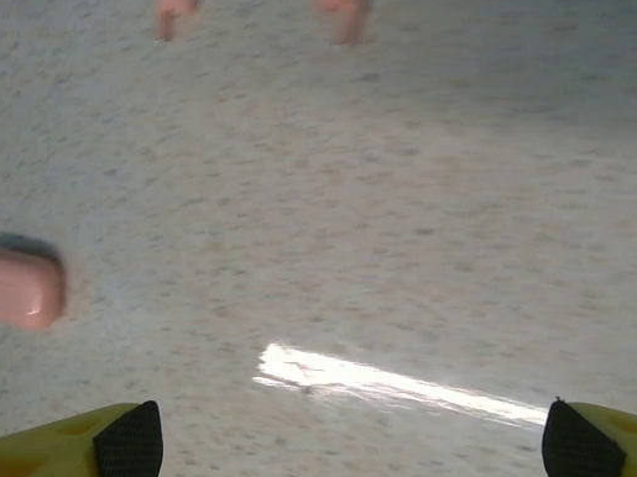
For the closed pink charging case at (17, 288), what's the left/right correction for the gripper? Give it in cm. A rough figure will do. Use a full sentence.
The sideways correction needed to align the end effector with the closed pink charging case at (17, 288) is 19 cm left.
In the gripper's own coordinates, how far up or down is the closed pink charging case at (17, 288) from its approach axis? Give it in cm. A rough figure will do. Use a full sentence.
The TCP, moving up or down in the gripper's own frame to center on the closed pink charging case at (17, 288), needs to go 7 cm down.
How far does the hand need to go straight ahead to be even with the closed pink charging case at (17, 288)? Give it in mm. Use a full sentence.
Projected onto the approach axis, the distance from the fingertips to the closed pink charging case at (17, 288) comes to 169 mm.
